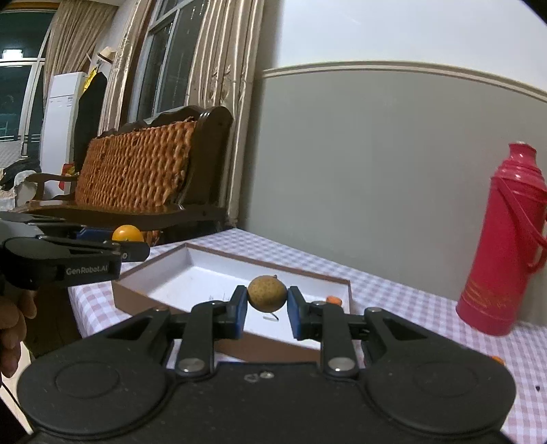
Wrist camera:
Q: What is the distance between the camera and pixel <86, 349>, in m?
A: 0.052 metres.
Q: Pixel <181, 45> from pixel <404, 195>, distance, in m?
A: 1.517 metres.
Q: In this picture, how far from the camera is pixel <352, 230>, in m?
A: 0.638 metres.
Q: how far is pixel <124, 117> from pixel <86, 349> in real life
Measure in m.
A: 1.948 metres.
